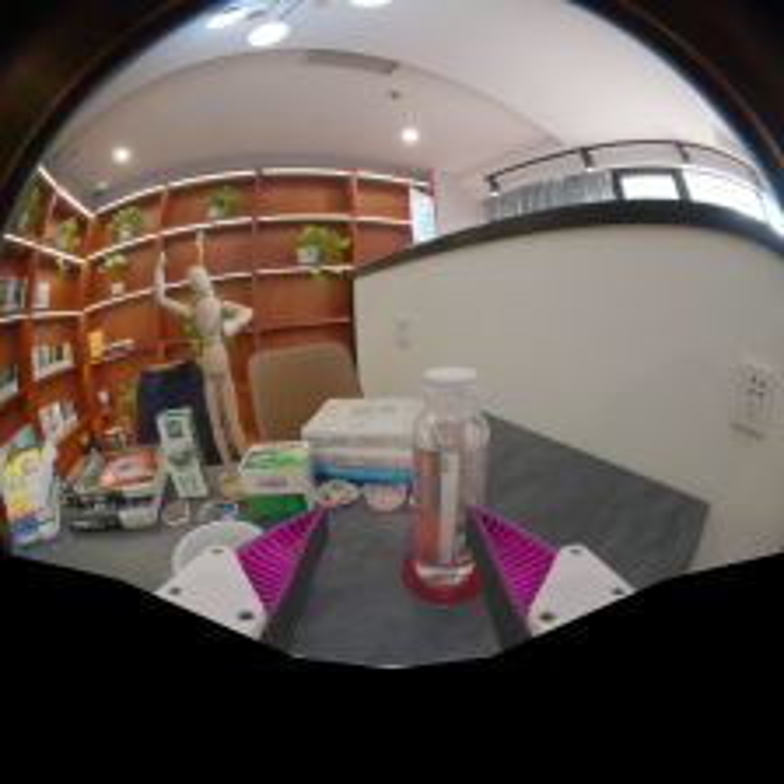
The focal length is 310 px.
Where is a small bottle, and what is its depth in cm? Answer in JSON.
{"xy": [449, 435], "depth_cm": 20.0}
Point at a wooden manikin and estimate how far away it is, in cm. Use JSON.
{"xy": [218, 386], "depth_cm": 36.2}
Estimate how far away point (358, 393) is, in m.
1.127
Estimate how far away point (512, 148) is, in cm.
174.9
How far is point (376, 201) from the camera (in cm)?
234.7
